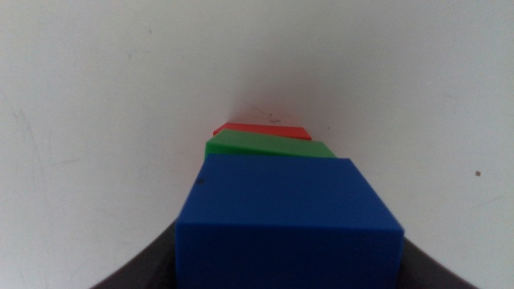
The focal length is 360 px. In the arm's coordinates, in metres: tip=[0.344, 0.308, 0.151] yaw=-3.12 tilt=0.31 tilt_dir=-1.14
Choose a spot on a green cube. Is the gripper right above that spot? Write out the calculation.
Green cube: at (269, 146)
Going straight down, the gripper lands at: (277, 240)
Offset right in the image ≈ -0.006 m
Offset up in the image ≈ 0.028 m
Image right, in the arm's axes = (cos(yaw), sin(yaw)) = (cos(-3.12), sin(-3.12)) = (-1.000, -0.022)
Image up, in the arm's axes = (-sin(yaw), cos(yaw)) = (0.022, -1.000)
Move = offset right · image right + offset up · image up = -0.006 · (-1.000, -0.022) + 0.028 · (0.022, -1.000) = (0.007, -0.028) m
Goal = tip + move = (0.344, 0.308) + (0.007, -0.028) = (0.351, 0.280) m
Distance to move = √(0.007² + (-0.028)²) = 0.029 m
Lined up (within 0.02 m)? 0.029 ≥ 0.02, so no
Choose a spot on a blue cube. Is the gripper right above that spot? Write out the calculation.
Blue cube: at (286, 225)
Going straight down, the gripper lands at: (277, 240)
Offset right in the image ≈ 0.004 m
Offset up in the image ≈ 0.014 m
Image right, in the arm's axes = (cos(yaw), sin(yaw)) = (cos(-3.12), sin(-3.12)) = (-1.000, -0.022)
Image up, in the arm's axes = (-sin(yaw), cos(yaw)) = (0.022, -1.000)
Move = offset right · image right + offset up · image up = 0.004 · (-1.000, -0.022) + 0.014 · (0.022, -1.000) = (-0.004, -0.014) m
Goal = tip + move = (0.344, 0.308) + (-0.004, -0.014) = (0.340, 0.294) m
Distance to move = √((-0.004)² + (-0.014)²) = 0.015 m
Lined up (within 0.02 m)? 0.015 < 0.02, so yes
